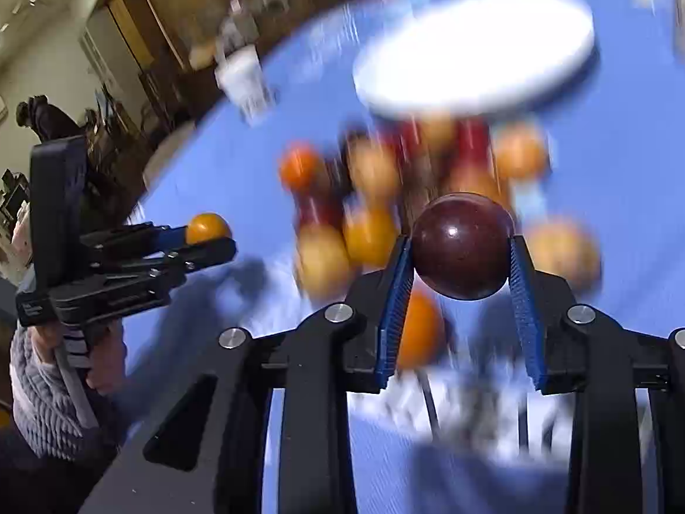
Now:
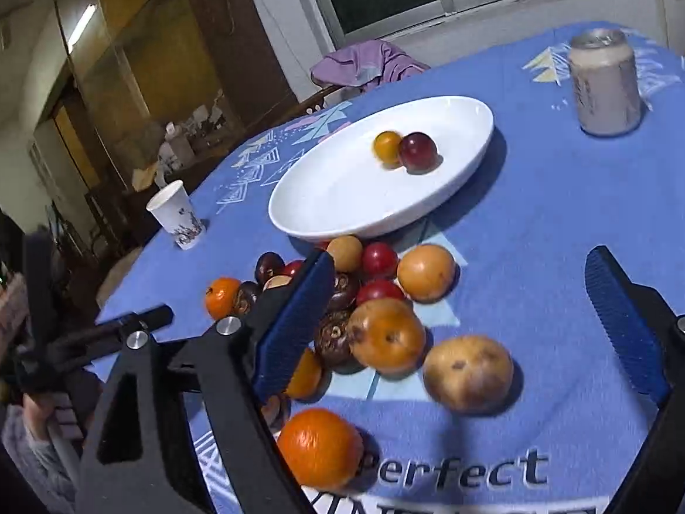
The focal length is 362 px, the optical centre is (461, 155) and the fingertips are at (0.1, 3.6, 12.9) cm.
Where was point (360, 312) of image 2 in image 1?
[451, 180]
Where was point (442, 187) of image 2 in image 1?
[538, 80]
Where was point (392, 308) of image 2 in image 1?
[484, 181]
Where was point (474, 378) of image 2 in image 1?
[567, 261]
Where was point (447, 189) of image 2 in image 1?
[543, 83]
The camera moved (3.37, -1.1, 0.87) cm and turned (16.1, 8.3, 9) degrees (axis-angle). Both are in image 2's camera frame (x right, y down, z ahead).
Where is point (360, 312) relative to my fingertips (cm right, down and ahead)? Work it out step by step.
Match in image 1: (451, 180)
Lens distortion: too large to triangulate
Depth ~ 18.2 cm
Right of the camera ~ -5.7 cm
Down from the camera ~ 8.7 cm
Offset = (right, down, depth) - fingertips = (-5.7, 8.7, 18.2) - (0.1, 3.6, 12.9) = (-5.8, 5.1, 5.3) cm
Between the fingers? no
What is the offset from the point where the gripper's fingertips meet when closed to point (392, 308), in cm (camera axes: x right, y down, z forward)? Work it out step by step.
Match in image 1: (484, 181)
Lens distortion: too large to triangulate
Depth ~ 18.5 cm
Right of the camera ~ -3.9 cm
Down from the camera ~ 8.5 cm
Offset = (right, down, depth) - fingertips = (-3.9, 8.5, 18.5) - (0.1, 3.6, 12.9) = (-4.0, 4.9, 5.6) cm
Between the fingers? no
